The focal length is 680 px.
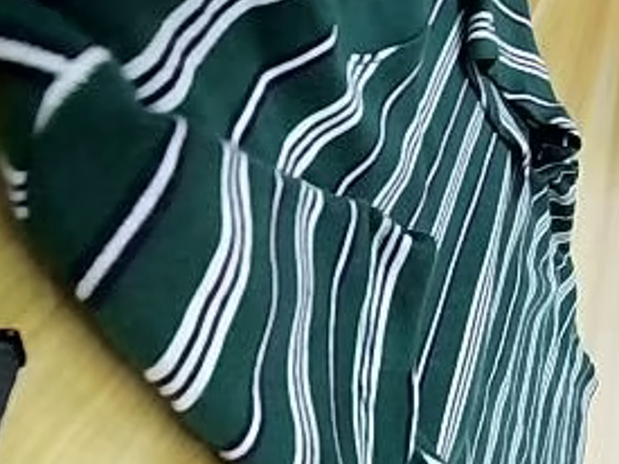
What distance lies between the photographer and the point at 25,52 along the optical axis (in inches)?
3.86

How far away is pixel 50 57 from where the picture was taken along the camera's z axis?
99 mm

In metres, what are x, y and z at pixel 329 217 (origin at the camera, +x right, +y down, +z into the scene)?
(0.005, -0.003, 0.170)

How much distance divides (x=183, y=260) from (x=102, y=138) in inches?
0.99

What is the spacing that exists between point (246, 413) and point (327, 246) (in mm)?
50

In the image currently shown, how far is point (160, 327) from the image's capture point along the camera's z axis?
0.384 feet

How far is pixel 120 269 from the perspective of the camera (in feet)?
0.365

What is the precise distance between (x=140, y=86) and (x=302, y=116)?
0.163ft

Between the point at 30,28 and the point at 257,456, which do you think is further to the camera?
the point at 257,456

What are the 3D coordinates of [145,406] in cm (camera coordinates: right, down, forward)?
(-2.9, 3.1, 12.3)

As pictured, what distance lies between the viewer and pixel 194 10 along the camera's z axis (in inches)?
5.09

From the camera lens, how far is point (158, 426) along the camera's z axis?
0.409 feet

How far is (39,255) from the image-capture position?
0.355ft

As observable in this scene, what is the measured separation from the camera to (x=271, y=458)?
5.44 inches

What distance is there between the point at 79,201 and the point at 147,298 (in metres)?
0.020

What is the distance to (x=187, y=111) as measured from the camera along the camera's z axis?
5.13 inches

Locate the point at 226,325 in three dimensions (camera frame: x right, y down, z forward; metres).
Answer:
(-0.016, 0.018, 0.128)

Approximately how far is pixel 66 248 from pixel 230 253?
1.23 inches
